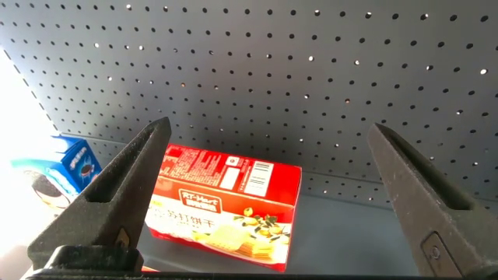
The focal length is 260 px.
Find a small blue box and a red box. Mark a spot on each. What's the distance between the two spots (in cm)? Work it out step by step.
Small blue box: pixel (59, 164), depth: about 32.2 cm
Red box: pixel (222, 208), depth: about 28.3 cm
Offset in the image plane: about 21.8 cm
Depth offset = 32.2 - 28.3 = 3.9 cm
Straight-line distance = sqrt(offset in the image plane^2 + depth offset^2) = sqrt(21.8^2 + 3.9^2) = 22.1 cm
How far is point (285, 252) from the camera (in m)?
0.306
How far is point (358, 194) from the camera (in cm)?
41.6
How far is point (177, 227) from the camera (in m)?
0.340
